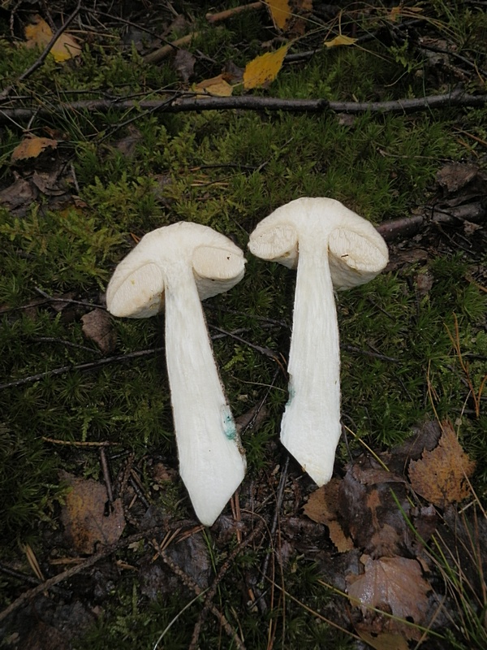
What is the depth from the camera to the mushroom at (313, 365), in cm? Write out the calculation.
Edge pixels: (344, 206), (280, 443)
Actual size across the line of sight ≈ 15.5 cm
Size in pixels = √((344 - 280)² + (443 - 206)²) = 245 px
Focal length ≈ 450 px
Depth = focal length · actual size / size in pixels = 450 · 15.5 / 245 = 28.5 cm
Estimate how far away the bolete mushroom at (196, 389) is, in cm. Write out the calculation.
Edge pixels: (205, 226), (203, 525)
Actual size across the line of sight ≈ 18.2 cm
Size in pixels = √((205 - 203)² + (525 - 226)²) = 299 px
Depth = focal length · actual size / size in pixels = 450 · 18.2 / 299 = 27.4 cm
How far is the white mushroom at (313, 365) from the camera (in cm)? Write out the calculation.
Edge pixels: (344, 206), (280, 443)
Actual size across the line of sight ≈ 15.5 cm
Size in pixels = √((344 - 280)² + (443 - 206)²) = 245 px
Depth = focal length · actual size / size in pixels = 450 · 15.5 / 245 = 28.5 cm
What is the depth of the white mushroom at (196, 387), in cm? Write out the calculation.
Edge pixels: (203, 225), (201, 523)
Actual size across the line of sight ≈ 18.1 cm
Size in pixels = √((203 - 201)² + (523 - 225)²) = 298 px
Depth = focal length · actual size / size in pixels = 450 · 18.1 / 298 = 27.3 cm
